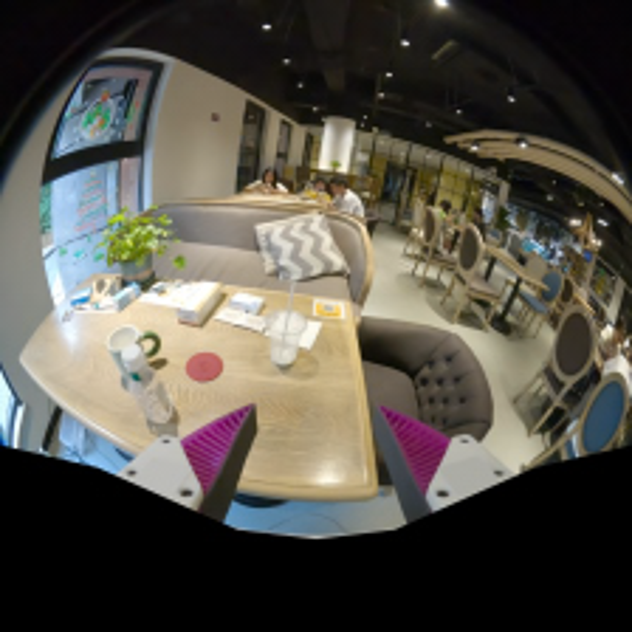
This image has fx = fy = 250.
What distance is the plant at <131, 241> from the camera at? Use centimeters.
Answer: It's 59.9 cm away.
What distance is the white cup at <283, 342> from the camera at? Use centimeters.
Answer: It's 50.7 cm away.
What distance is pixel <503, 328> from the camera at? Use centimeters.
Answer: It's 229.9 cm away.
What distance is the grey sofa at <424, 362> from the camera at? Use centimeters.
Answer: It's 88.5 cm away.
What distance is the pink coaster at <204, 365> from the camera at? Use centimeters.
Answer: It's 50.8 cm away.
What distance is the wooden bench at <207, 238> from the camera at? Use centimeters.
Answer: It's 161.2 cm away.
